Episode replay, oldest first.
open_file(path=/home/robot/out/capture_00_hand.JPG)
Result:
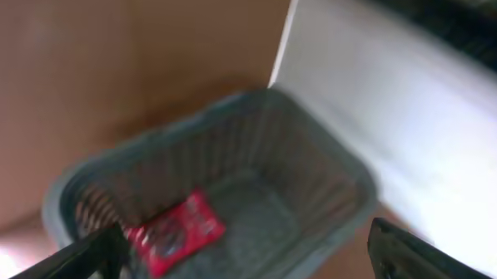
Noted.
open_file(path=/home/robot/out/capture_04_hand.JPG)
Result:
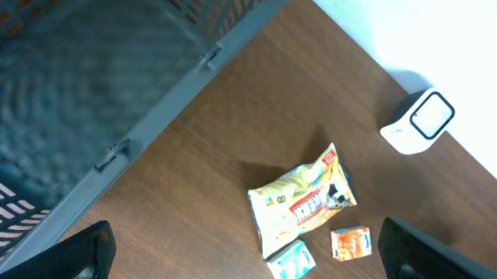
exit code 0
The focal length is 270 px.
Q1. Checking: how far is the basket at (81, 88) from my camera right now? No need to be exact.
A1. 41 centimeters.

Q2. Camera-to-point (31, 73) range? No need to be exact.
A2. 39 centimeters.

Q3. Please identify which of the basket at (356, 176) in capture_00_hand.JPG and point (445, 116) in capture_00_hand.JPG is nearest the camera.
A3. The basket at (356, 176) in capture_00_hand.JPG.

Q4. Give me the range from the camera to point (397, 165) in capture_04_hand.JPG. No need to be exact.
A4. 60 centimeters.

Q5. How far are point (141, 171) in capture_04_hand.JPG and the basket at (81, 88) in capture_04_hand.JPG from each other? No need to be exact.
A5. 16 centimeters.

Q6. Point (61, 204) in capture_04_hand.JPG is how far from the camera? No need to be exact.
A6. 17 centimeters.

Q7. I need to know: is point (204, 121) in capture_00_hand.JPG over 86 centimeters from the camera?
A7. Nope.

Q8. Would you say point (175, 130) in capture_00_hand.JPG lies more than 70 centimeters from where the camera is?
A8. Nope.

